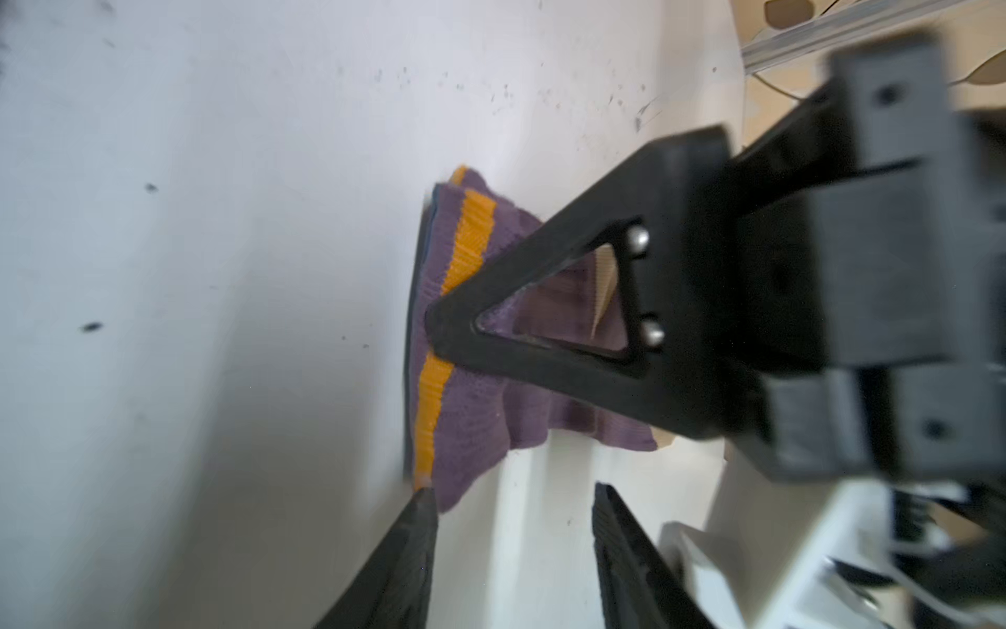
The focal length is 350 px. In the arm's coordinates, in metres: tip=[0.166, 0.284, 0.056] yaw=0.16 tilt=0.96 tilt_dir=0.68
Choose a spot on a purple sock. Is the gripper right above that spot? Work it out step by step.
Purple sock: at (472, 415)
Where the gripper would land: (432, 468)
Offset right in the picture ≈ 0.012 m
Offset up in the picture ≈ 0.015 m
Picture right, in the arm's axes = (cos(yaw), sin(yaw)) = (cos(0.16), sin(0.16)) = (0.987, 0.159)
Picture up, in the arm's axes = (-sin(yaw), cos(yaw)) = (-0.159, 0.987)
Move = offset right · picture right + offset up · picture up = 0.012 · (0.987, 0.159) + 0.015 · (-0.159, 0.987) = (0.009, 0.017) m
Target = tip + move = (0.166, 0.284) + (0.009, 0.017) = (0.175, 0.301) m
Length of the move = √(0.009² + 0.017²) = 0.019 m
Lined up (within 0.02 m)? 0.019 < 0.02, so yes
